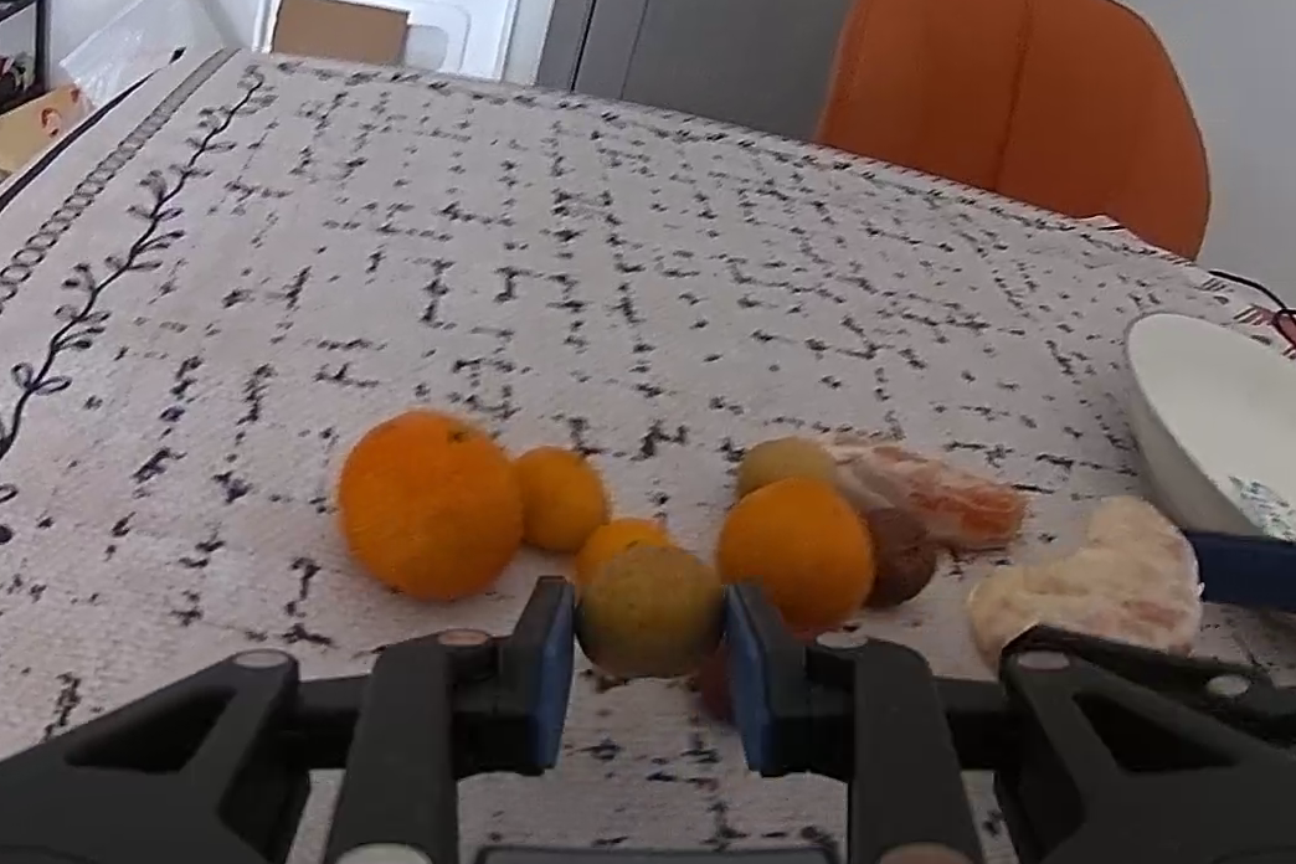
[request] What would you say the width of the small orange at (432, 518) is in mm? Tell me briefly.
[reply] About 38 millimeters across.
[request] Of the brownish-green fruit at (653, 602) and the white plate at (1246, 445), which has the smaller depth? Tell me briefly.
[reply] Should be the brownish-green fruit.
